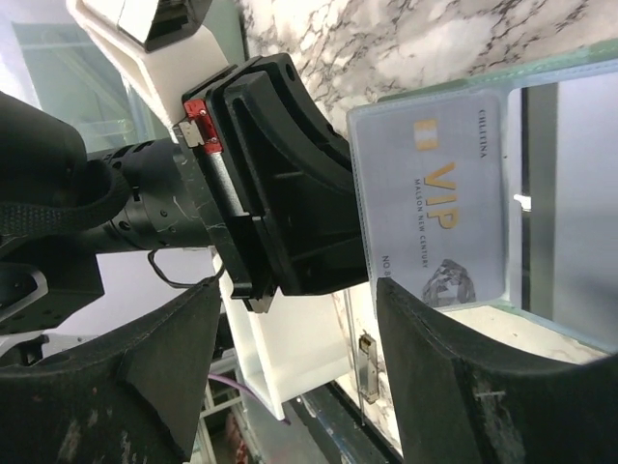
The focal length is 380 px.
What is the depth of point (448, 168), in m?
0.143
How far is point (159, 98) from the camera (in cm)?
12.9
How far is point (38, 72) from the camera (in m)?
0.318
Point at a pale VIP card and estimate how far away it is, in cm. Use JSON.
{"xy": [428, 163], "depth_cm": 14.1}
